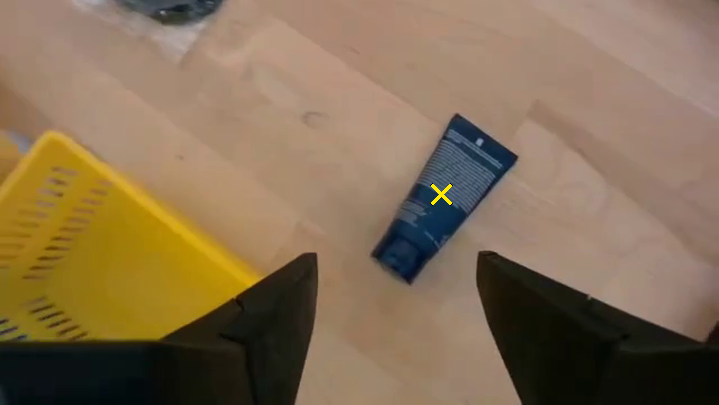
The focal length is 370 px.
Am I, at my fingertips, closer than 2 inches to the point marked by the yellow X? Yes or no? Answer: No
